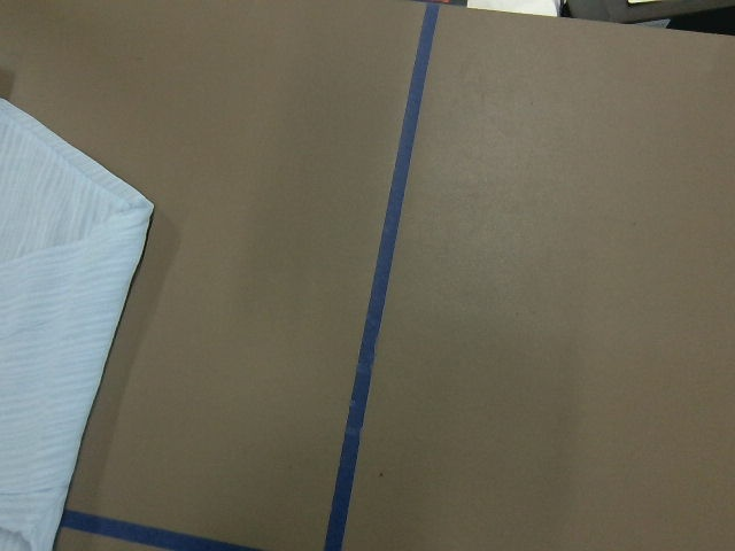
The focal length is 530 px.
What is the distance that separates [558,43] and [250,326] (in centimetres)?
30.5

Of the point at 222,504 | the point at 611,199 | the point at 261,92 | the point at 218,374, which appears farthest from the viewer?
the point at 261,92

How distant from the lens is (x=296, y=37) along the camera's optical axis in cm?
40.7

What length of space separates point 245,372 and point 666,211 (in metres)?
0.298

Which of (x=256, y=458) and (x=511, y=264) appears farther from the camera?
(x=511, y=264)

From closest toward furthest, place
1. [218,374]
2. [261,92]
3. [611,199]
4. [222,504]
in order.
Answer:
[222,504] → [218,374] → [611,199] → [261,92]

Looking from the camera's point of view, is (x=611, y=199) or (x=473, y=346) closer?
(x=473, y=346)

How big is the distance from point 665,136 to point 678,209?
0.056m

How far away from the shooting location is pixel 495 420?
0.322m

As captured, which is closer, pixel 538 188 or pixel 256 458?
pixel 256 458

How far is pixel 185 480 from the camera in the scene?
32.0 cm

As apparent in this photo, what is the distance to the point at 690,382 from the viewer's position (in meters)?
0.324

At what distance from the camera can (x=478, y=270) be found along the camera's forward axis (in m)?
0.349

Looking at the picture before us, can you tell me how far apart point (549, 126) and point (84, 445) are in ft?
1.227

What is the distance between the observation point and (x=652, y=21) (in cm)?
44.8

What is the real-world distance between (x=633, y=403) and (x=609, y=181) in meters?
0.148

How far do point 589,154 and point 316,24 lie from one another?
0.742ft

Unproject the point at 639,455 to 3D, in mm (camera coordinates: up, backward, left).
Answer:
(-108, -314, -160)

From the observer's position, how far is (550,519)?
0.306 m

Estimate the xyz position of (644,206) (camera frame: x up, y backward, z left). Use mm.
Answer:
(46, -357, -186)

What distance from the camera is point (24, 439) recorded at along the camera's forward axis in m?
0.328

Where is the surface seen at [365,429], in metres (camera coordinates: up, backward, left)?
(-0.095, -0.324, 0.002)

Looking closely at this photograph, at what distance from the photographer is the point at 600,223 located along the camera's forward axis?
35.5 cm
